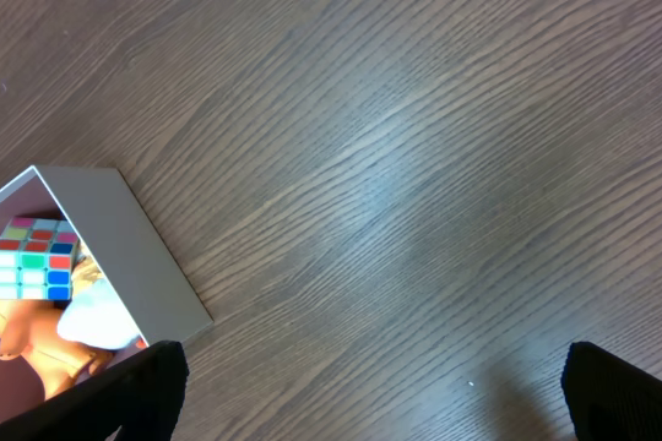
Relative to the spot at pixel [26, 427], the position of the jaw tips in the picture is higher.
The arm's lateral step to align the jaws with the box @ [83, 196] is 0.253 meters left.
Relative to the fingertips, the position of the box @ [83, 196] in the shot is higher.
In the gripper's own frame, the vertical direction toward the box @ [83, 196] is down.
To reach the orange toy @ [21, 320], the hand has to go left.
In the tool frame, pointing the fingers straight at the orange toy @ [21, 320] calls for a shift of 0.322 meters left and 0.166 meters down.
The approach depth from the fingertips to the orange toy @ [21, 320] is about 0.219 meters.
